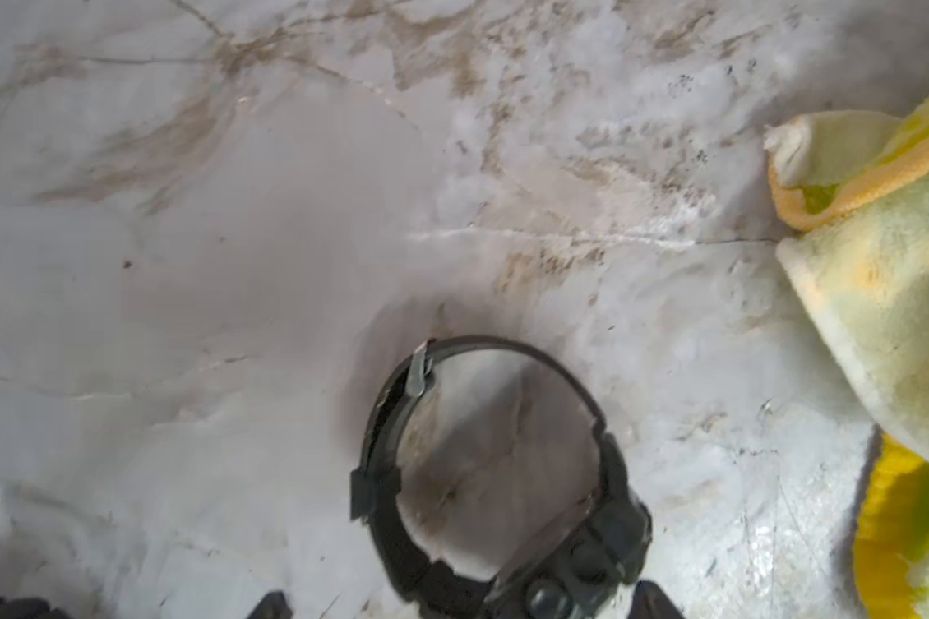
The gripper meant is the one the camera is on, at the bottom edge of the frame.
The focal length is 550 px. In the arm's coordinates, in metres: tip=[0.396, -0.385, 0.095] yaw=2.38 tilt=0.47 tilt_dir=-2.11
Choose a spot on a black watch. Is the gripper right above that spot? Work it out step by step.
Black watch: pixel (510, 618)
Going straight down, the gripper lands at: (478, 469)
Error right in the image ≈ 0.010 m
Error up in the image ≈ -0.018 m
Image right, in the arm's axes = (cos(yaw), sin(yaw)) = (cos(2.38), sin(2.38)) = (-0.724, 0.690)
Image up, in the arm's axes = (-sin(yaw), cos(yaw)) = (-0.690, -0.724)
Move = error right × image right + error up × image up = 0.010 × (-0.724, 0.690) + (-0.018) × (-0.690, -0.724) = (0.005, 0.020) m
Goal = tip + move = (0.396, -0.385) + (0.005, 0.020) = (0.401, -0.365) m
Distance to move = √(0.005² + 0.020²) = 0.021 m
Lined up (within 0.02 m)? 0.021 ≥ 0.02, so no
